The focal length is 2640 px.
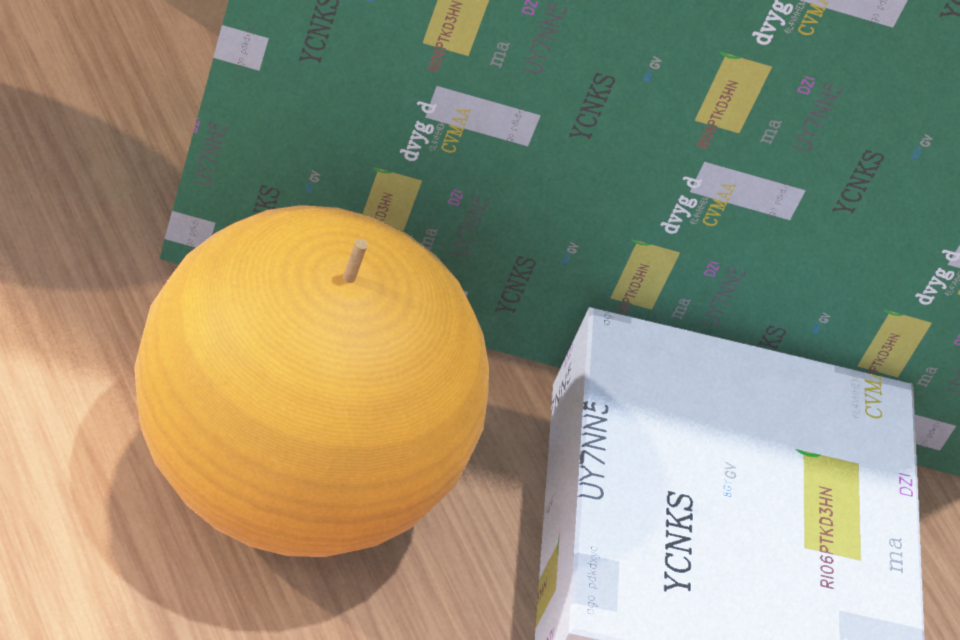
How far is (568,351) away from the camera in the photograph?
1.928 feet

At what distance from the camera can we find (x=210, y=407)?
0.499 meters

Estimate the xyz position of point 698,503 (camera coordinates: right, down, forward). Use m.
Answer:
(0.045, 0.038, 0.541)

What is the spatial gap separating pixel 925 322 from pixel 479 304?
97 millimetres

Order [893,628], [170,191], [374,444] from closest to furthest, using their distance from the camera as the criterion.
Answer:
1. [374,444]
2. [893,628]
3. [170,191]

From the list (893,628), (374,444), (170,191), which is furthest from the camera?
(170,191)

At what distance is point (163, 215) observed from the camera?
0.591 m

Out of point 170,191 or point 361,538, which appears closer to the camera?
point 361,538

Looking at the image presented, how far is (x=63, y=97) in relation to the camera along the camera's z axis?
0.605 meters

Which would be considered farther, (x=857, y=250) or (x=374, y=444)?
(x=857, y=250)

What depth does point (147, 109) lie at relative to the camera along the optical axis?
610mm

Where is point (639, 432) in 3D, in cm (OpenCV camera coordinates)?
(3.3, 2.3, 54.9)

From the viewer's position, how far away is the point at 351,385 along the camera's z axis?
1.629 feet

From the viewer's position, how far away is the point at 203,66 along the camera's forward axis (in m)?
0.623

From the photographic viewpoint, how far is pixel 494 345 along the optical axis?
0.589 metres

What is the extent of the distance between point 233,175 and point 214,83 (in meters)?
0.026

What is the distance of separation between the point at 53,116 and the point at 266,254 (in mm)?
114

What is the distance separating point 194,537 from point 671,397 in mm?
104

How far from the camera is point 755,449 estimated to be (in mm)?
554

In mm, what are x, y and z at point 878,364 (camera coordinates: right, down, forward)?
(87, 10, 578)

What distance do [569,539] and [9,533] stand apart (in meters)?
0.112

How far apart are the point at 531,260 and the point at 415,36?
6.6cm

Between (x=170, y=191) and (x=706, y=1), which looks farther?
(x=170, y=191)
